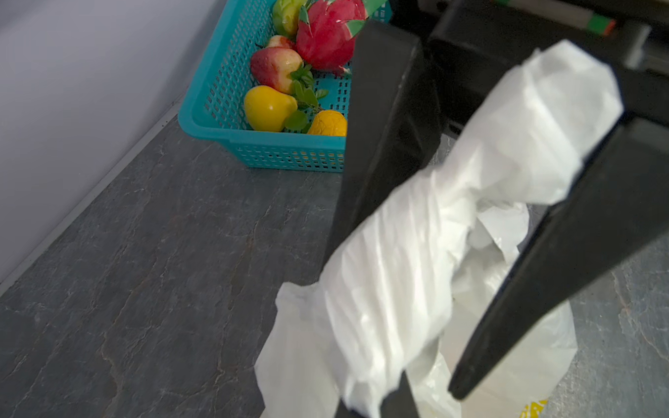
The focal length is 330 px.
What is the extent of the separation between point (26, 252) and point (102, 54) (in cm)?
23.6

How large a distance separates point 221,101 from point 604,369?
498mm

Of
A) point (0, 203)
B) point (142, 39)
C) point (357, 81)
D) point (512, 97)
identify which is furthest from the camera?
point (142, 39)

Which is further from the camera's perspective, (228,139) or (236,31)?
(236,31)

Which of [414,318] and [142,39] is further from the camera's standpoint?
[142,39]

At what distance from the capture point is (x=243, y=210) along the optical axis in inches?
16.88

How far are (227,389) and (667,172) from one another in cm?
36.9

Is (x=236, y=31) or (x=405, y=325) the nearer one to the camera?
(x=405, y=325)

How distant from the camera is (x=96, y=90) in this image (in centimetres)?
43.3

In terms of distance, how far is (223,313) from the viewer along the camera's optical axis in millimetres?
377

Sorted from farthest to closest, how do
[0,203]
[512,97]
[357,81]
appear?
[0,203] → [357,81] → [512,97]

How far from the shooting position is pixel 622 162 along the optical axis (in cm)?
6.3

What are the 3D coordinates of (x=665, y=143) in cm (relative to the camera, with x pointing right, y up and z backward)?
(6.7, 1.2, -6.0)

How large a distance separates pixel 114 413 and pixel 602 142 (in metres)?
0.424

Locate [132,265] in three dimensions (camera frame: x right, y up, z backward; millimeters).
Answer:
(-224, -57, -408)

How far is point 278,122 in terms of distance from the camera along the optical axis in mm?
437

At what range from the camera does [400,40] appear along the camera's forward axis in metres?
0.088

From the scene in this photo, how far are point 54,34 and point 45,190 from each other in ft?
0.543

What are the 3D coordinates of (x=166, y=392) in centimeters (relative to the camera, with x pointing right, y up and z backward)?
(-15.6, -16.0, -35.0)

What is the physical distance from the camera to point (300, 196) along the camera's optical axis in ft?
1.415

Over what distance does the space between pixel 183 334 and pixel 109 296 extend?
9.6cm

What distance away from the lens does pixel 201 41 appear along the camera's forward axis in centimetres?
53.8

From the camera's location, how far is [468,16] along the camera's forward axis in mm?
82
